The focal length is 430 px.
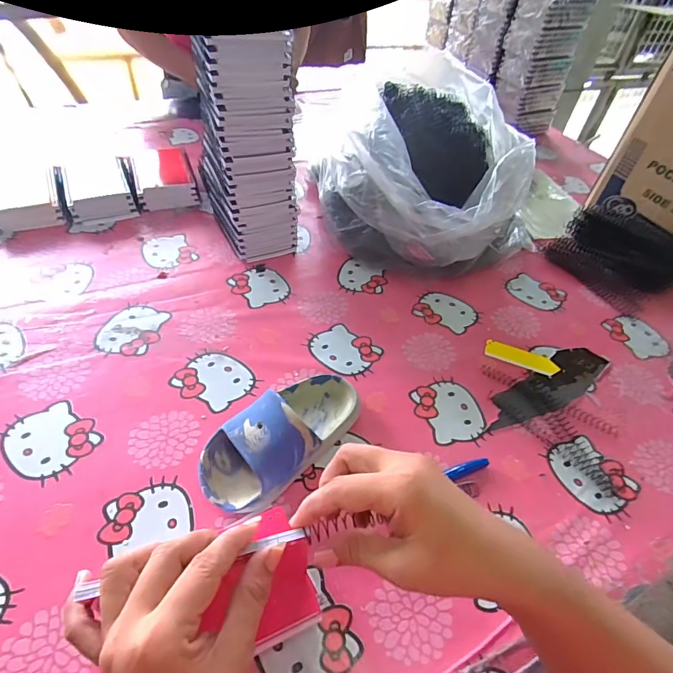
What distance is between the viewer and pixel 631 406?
0.507 metres

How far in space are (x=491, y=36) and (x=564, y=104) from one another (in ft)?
5.146

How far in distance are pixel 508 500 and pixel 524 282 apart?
0.359 m

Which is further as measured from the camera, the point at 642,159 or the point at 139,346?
the point at 642,159

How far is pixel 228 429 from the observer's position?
40.0 centimetres

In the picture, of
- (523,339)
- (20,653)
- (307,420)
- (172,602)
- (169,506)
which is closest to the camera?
(172,602)

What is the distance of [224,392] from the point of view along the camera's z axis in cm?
47.4

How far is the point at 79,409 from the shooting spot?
1.454 ft

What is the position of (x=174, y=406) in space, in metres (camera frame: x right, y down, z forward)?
(-0.171, 0.074, 0.456)

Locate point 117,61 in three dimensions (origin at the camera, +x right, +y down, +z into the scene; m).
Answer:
(-0.732, -0.919, 1.437)

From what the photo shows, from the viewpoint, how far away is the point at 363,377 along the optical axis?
50.6cm

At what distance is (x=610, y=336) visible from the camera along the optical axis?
591 mm

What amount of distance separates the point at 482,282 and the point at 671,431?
11.64 inches

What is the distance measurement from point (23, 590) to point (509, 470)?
43.5 cm

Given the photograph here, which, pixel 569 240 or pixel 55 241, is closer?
pixel 55 241

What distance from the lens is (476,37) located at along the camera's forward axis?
104.3 cm

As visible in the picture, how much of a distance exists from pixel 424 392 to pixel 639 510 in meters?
0.231

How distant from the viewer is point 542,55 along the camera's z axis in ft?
3.115

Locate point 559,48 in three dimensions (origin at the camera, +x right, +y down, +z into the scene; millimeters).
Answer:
(496, -641, 960)

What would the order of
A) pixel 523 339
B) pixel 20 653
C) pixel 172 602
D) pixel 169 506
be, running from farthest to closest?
pixel 523 339 → pixel 169 506 → pixel 20 653 → pixel 172 602

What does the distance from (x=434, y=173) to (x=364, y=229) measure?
13.6 cm

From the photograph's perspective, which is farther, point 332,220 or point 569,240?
point 569,240

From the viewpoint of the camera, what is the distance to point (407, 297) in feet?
2.001
